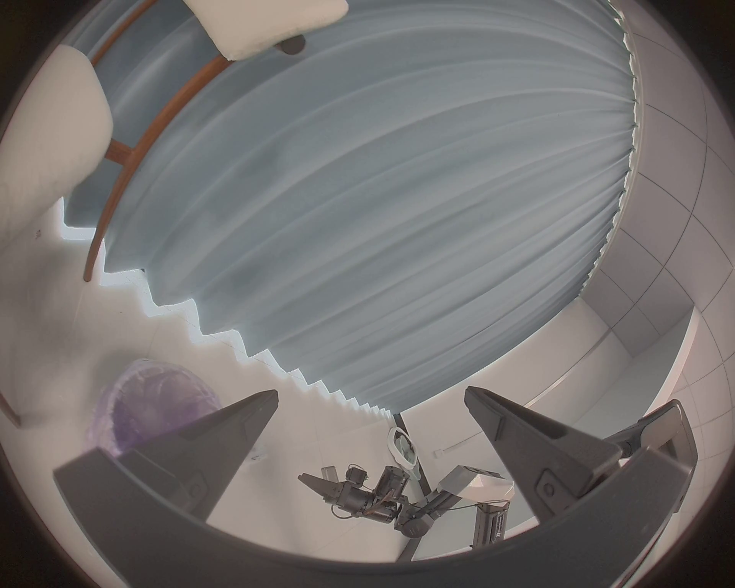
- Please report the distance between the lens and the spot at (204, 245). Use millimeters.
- 378 millimeters
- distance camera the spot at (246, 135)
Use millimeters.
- 297 millimeters
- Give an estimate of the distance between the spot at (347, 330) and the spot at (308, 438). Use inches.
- 22.4 inches
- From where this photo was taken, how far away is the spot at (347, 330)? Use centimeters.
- 81.3 centimeters
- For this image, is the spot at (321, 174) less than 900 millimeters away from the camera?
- Yes
